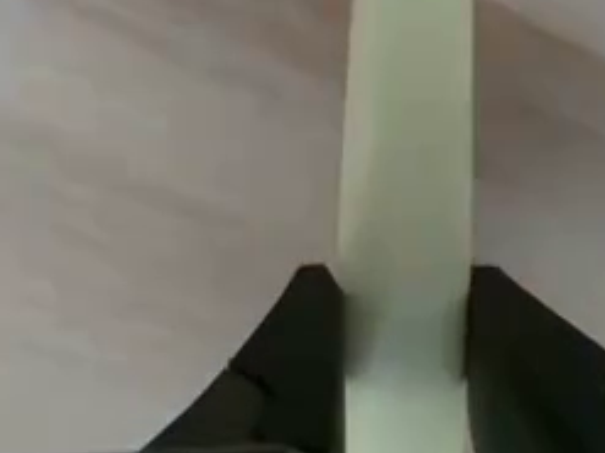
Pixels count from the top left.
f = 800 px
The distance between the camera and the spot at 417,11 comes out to 89 millimeters.
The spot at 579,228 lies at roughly 118 millimeters from the camera.
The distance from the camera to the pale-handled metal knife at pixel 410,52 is 89 millimeters.
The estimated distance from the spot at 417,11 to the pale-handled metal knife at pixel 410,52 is 5 millimeters.
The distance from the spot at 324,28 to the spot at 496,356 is 51 millimeters.
